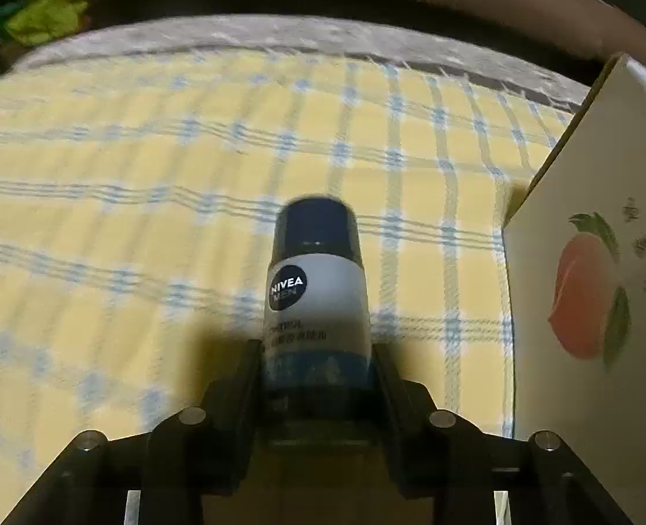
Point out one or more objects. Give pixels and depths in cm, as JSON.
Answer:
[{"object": "Nivea Men bottle", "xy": [317, 288], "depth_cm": 10.2}]

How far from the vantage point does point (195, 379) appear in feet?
0.405

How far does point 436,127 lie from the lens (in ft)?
0.649

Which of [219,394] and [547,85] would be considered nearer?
[219,394]

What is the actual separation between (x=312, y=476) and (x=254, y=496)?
0.89 inches

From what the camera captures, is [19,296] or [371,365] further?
[19,296]

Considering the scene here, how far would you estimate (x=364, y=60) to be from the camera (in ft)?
0.751

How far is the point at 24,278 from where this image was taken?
0.134 m

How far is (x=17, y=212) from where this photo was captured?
152 mm

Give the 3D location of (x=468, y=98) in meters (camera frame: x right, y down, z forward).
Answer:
(0.103, -0.114, 0.217)

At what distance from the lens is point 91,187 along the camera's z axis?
161mm

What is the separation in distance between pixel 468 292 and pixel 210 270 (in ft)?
0.366

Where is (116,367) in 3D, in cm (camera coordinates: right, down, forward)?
(-8.2, 4.2, 12.1)

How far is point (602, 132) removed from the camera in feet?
0.292

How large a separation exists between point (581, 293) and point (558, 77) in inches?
11.57

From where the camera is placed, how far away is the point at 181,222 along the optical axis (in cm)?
15.3

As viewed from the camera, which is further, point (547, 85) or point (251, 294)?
point (547, 85)

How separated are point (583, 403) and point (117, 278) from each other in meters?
0.184
